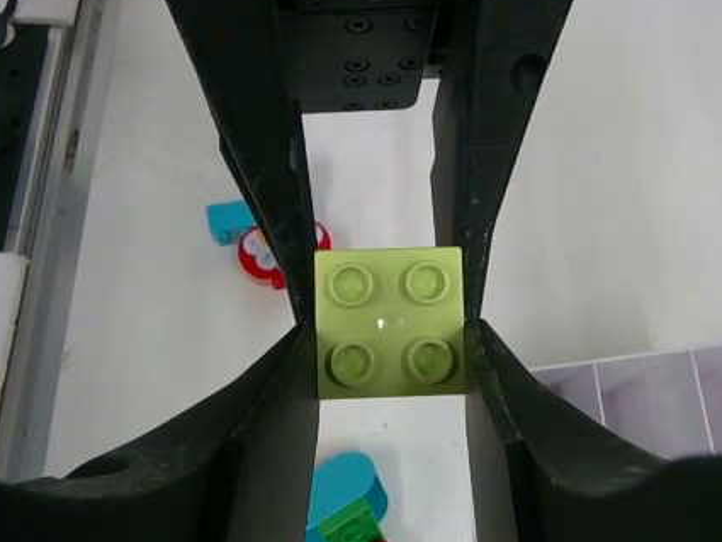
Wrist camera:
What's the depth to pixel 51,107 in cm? 53.8
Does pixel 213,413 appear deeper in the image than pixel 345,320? Nope
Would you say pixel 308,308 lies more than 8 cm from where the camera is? Yep
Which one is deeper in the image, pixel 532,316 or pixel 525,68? pixel 532,316
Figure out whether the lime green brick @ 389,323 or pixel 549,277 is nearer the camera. lime green brick @ 389,323
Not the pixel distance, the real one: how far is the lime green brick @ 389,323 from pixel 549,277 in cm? 38.4
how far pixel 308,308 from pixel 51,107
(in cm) 45.4
